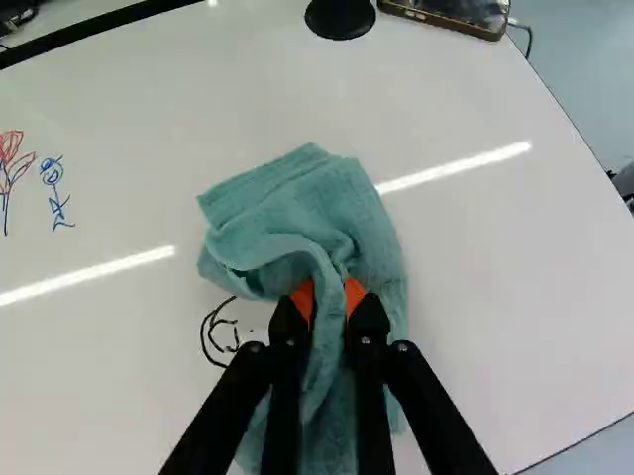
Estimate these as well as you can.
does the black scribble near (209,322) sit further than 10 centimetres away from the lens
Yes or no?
yes
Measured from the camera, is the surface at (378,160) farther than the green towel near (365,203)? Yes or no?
yes
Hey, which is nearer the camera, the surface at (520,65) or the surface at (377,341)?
the surface at (377,341)
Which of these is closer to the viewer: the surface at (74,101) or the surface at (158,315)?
the surface at (158,315)
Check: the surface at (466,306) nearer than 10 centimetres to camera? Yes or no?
no
